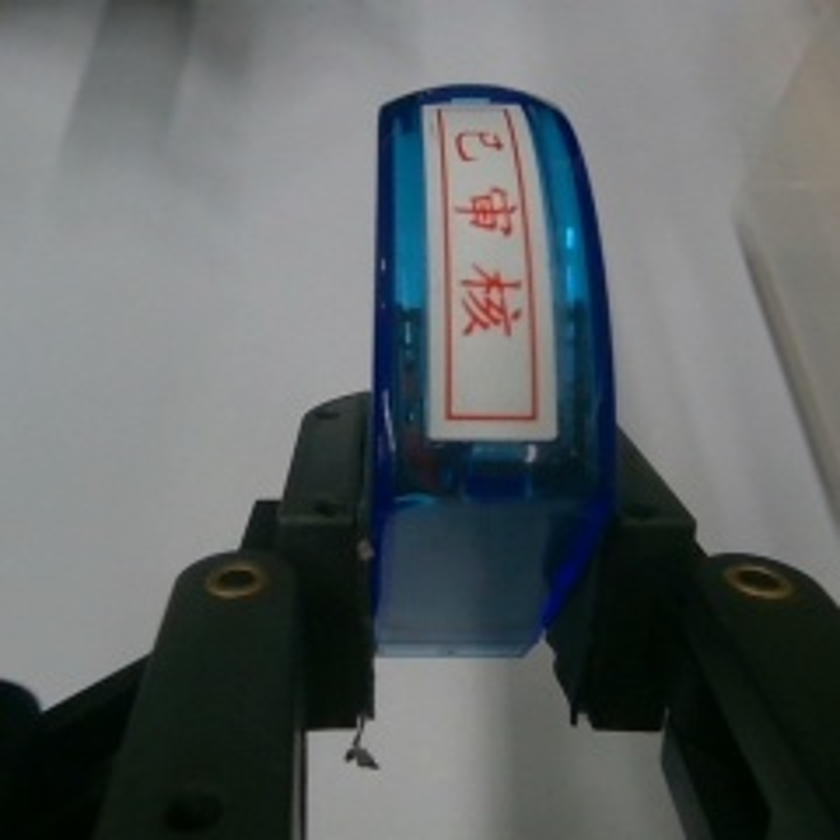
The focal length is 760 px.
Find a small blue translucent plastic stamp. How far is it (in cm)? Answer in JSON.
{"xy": [495, 379], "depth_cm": 6.9}
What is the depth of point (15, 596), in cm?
19.7
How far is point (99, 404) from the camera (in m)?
0.226
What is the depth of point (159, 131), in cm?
28.4
